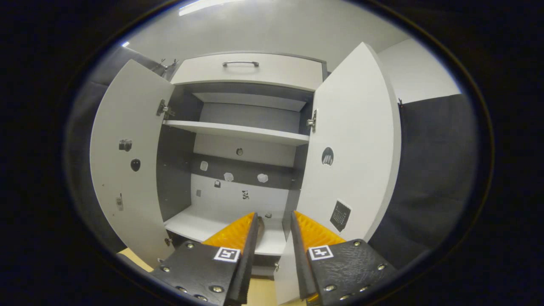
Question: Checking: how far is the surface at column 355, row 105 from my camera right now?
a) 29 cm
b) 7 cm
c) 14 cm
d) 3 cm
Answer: c

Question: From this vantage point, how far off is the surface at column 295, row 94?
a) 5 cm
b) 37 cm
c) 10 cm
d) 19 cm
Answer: b

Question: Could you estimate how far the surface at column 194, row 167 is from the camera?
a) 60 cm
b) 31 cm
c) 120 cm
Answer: a

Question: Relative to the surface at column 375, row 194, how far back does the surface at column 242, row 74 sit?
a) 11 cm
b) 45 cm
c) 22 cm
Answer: c

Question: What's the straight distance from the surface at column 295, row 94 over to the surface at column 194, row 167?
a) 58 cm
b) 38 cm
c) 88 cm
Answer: a

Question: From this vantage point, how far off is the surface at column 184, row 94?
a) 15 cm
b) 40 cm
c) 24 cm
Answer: b

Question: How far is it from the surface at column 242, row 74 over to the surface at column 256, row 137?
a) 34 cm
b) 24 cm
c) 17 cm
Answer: b

